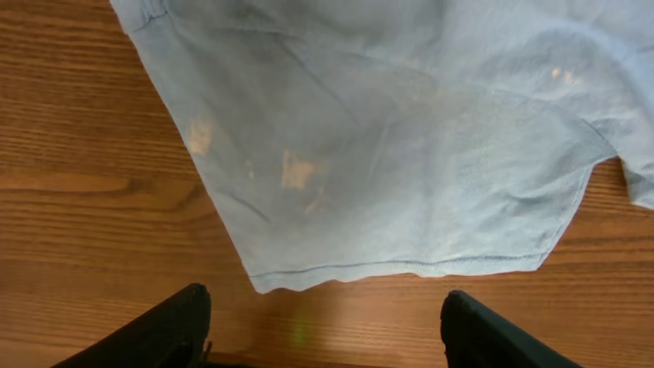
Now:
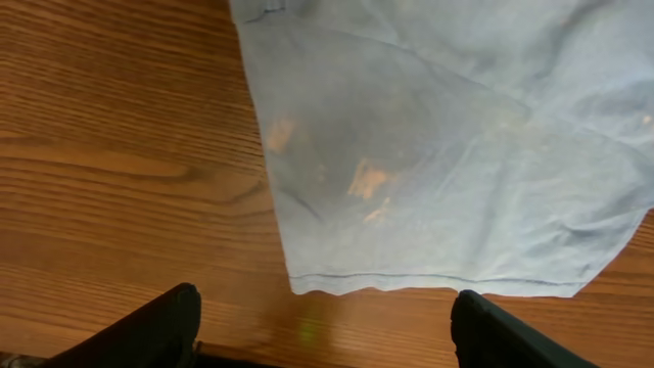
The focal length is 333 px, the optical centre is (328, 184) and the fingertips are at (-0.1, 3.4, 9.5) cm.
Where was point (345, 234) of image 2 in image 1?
[291, 228]
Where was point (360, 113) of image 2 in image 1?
[270, 105]
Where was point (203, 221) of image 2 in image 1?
[157, 230]
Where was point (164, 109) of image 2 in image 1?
[91, 126]
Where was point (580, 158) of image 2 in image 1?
[505, 122]
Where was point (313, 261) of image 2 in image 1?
[268, 258]
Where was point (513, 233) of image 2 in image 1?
[459, 208]
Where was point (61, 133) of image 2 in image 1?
[8, 161]
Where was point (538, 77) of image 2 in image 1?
[429, 44]
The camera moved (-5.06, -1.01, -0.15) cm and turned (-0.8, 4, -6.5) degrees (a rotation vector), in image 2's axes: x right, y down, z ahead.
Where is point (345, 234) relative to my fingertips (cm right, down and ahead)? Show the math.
Same point in image 1: (291, 228)
Lens distortion: small
Corrected for the turn = (291, 228) rotated by (0.8, -4, 6.5) degrees = (263, 218)
Disparity in x = 263 − 345 = -82 px
Pixels from centre = 263 − 328 = -65 px
Depth = (focal length × move right − pixels from centre × move ahead) / disparity = (333 × (-5.06) − (-65) × (-0.15)) / (-82) = (-1684.98 − 9.75) / (-82) = -1694.73 / (-82) = 20.7 cm
Right of the camera = (x − centre x) × depth / focal length = (345 − 328) × 20.7 / 333 = 1.1 cm
Down from the camera = (y − centre y) × depth / focal length = (234 − 184) × 20.7 / 333 = 3.1 cm
Offset = (right, down, depth) − fingertips = (1.1, 3.1, 20.7) − (-0.1, 3.4, 9.5) = (1.2, -0.3, 11.2) cm
Between the fingers? no
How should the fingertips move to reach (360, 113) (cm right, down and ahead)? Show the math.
Same point in image 1: (270, 105)
Lens distortion: small
Corrected for the turn = (270, 105) rotated by (0.8, -4, 6.5) degrees = (255, 91)
Disparity in x = 255 − 360 = -105 px
Pixels from centre = 255 − 328 = -73 px
Depth = (focal length × move right − pixels from centre × move ahead) / disparity = (333 × (-5.06) − (-73) × (-0.15)) / (-105) = (-1684.98 − 10.95) / (-105) = -1695.93 / (-105) = 16.2 cm
Right of the camera = (x − centre x) × depth / focal length = (360 − 328) × 16.2 / 333 = 1.6 cm
Down from the camera = (y − centre y) × depth / focal length = (113 − 184) × 16.2 / 333 = -3.5 cm
Offset = (right, down, depth) − fingertips = (1.6, -3.5, 16.2) − (-0.1, 3.4, 9.5) = (1.7, -6.9, 6.7) cm
Between the fingers? no
